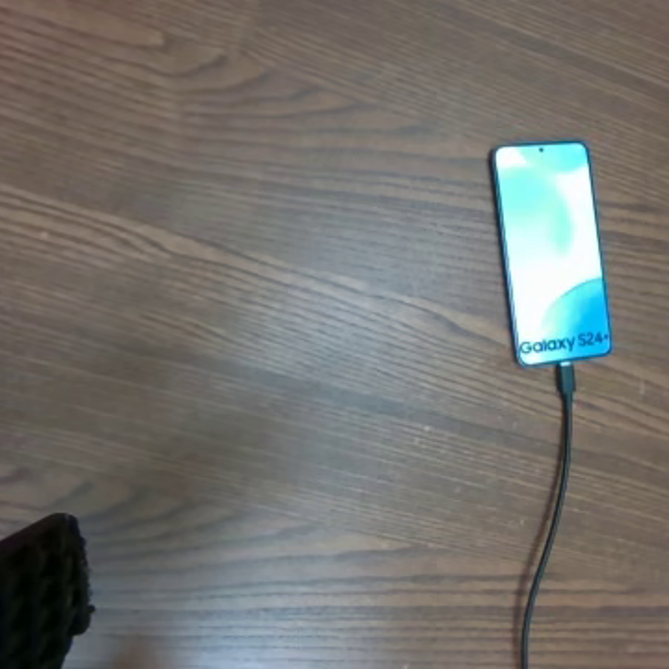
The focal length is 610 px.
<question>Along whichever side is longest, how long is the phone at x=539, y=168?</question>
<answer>roughly 155 millimetres</answer>
